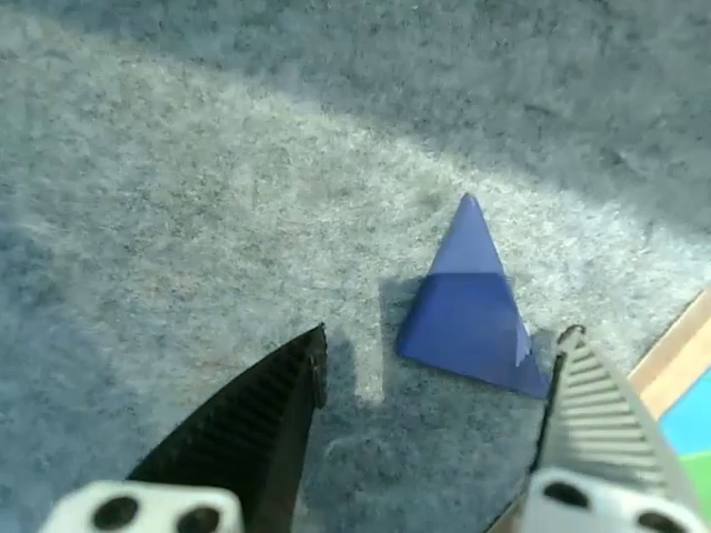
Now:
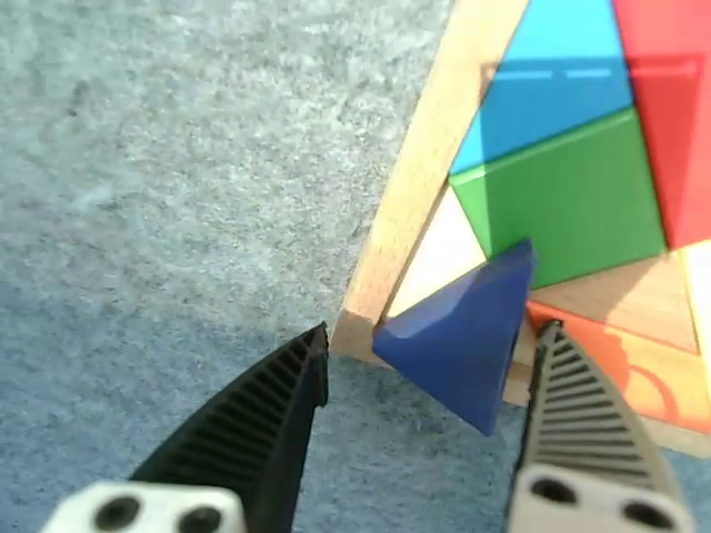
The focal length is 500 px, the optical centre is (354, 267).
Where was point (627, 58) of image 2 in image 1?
out of view
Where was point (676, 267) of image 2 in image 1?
out of view
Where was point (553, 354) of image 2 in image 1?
on the gripper
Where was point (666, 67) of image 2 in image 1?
out of view
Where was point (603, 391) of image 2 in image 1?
on the gripper
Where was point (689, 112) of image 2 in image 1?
out of view
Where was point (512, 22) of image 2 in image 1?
[680, 392]
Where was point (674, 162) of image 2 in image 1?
out of view
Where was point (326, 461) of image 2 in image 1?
out of view
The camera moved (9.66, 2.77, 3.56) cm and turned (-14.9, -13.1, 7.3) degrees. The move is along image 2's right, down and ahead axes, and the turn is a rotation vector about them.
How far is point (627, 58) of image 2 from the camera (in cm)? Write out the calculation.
Same point in image 1: out of view, so can't triangulate
Depth by eye: about 8.4 cm
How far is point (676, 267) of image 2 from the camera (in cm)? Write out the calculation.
Same point in image 1: out of view, so can't triangulate
Depth by eye: about 10.7 cm
